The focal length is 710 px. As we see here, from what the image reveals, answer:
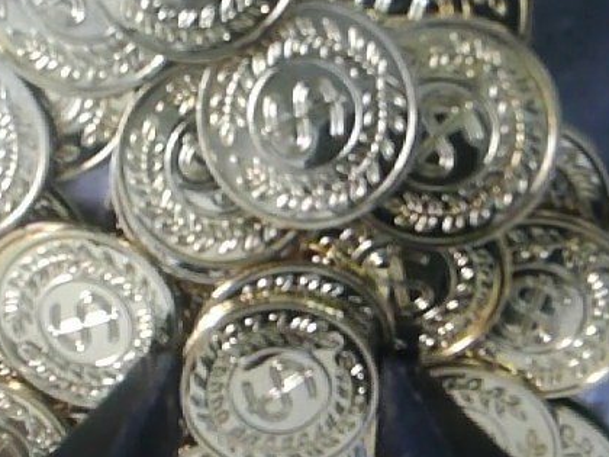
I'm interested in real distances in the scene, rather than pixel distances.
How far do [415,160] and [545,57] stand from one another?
0.02m

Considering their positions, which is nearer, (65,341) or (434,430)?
(434,430)

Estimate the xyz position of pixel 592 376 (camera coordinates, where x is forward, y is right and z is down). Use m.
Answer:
(0.122, 0.048, 0.025)

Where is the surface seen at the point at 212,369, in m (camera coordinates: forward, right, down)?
(0.113, -0.015, 0.022)

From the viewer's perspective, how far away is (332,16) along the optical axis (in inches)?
4.14

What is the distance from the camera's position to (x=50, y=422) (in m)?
0.13

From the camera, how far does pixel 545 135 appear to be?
108 millimetres

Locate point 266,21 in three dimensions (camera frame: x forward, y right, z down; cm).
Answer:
(10.6, -0.6, -3.1)

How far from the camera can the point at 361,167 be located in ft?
0.36

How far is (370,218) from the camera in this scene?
113 mm

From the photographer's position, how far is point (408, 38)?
0.348 feet

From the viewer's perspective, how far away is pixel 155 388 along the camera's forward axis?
101 mm

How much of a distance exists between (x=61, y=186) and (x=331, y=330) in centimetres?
5.2

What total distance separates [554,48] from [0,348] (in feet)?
0.35

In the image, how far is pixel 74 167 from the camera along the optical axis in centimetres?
12.0

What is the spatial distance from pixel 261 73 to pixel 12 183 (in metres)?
0.05

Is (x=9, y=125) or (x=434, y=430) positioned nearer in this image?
(x=434, y=430)

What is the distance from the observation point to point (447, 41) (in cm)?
10.6

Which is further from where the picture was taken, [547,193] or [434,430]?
[547,193]

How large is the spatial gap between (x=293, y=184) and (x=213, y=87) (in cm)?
2.0
